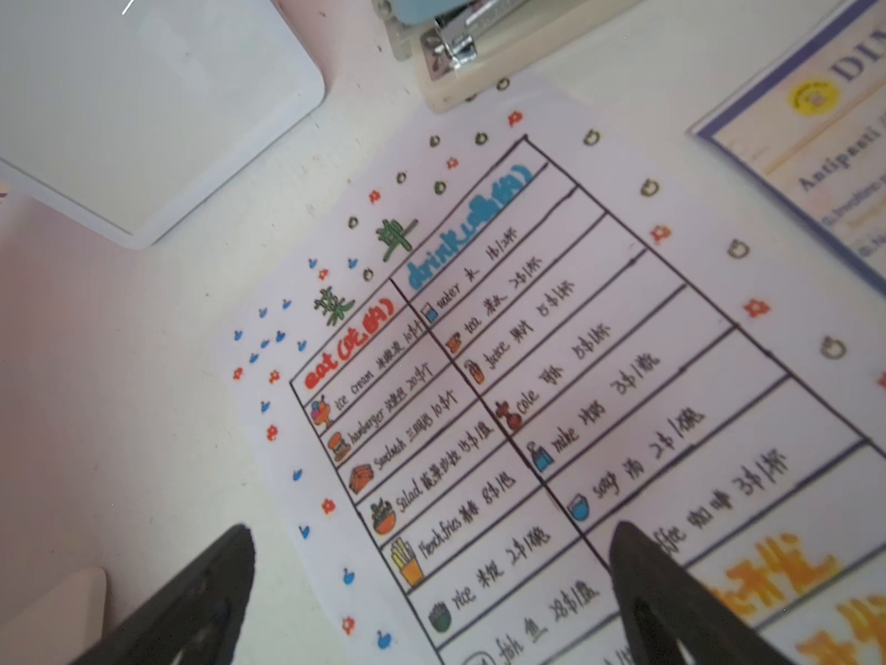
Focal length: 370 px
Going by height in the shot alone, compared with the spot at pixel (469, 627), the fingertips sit higher.
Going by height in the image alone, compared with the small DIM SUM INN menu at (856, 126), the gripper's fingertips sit lower.
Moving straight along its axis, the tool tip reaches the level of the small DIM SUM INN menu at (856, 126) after 7.2cm.
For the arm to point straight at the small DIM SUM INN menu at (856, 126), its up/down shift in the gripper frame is 9.0cm up.
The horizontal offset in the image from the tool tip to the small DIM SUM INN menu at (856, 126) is 13.4cm right.
